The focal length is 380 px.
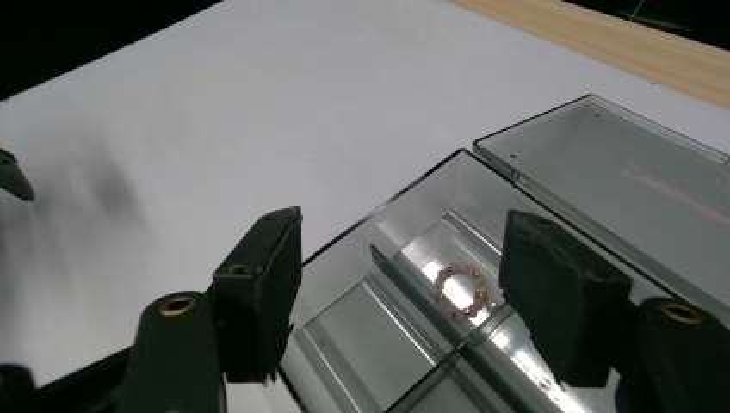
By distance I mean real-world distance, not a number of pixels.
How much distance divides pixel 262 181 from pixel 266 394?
0.13m

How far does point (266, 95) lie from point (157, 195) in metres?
0.12

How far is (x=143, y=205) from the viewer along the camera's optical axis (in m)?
0.26

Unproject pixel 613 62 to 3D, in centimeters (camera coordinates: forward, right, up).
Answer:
(30.0, 20.2, 11.6)

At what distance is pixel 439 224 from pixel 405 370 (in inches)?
3.07

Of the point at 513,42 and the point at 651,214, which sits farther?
the point at 513,42

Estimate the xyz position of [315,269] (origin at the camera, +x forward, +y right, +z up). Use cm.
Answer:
(16.1, -2.1, -2.7)

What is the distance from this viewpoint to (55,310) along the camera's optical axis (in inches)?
8.53

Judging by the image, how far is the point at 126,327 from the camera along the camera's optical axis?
0.20 meters

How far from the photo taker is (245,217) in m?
0.23

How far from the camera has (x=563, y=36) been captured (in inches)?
13.01

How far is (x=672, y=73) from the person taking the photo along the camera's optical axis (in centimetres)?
28.2

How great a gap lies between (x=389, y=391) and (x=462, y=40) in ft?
0.90

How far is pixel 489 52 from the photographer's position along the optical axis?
293 mm

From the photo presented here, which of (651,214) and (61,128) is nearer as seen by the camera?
(651,214)

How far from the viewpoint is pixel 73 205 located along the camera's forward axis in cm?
26.7

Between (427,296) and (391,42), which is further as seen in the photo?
(391,42)

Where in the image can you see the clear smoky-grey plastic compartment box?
(388, 343)
